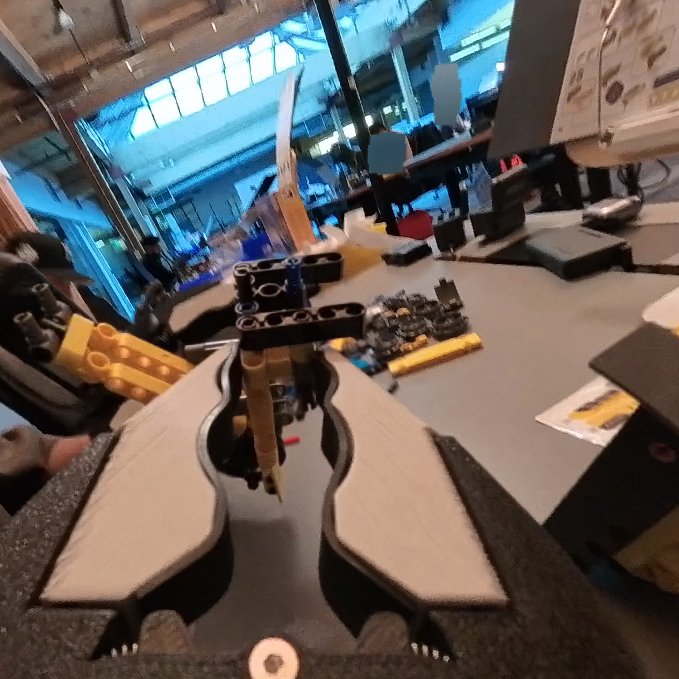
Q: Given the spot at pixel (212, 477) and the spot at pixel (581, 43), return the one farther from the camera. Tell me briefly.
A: The spot at pixel (581, 43) is further.
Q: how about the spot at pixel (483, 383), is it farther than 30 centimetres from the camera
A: Yep
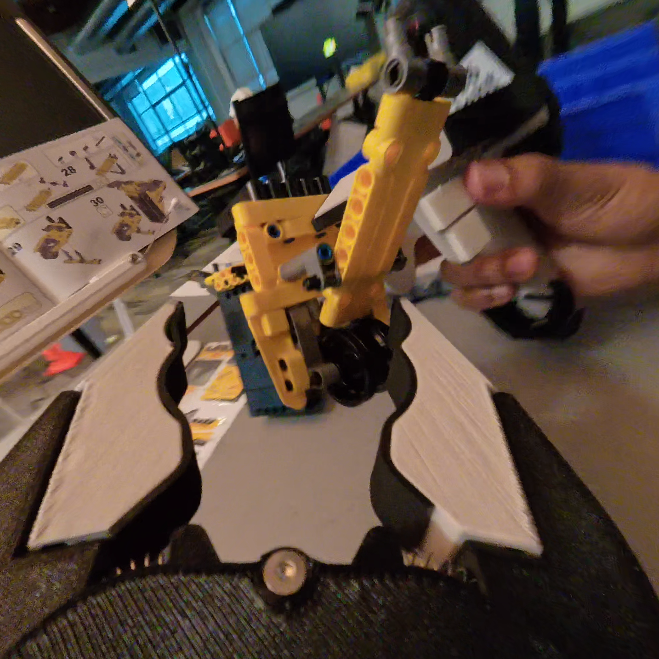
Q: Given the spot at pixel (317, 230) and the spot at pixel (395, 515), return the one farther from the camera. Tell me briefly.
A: The spot at pixel (317, 230) is further.
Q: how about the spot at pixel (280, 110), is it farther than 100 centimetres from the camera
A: Yep
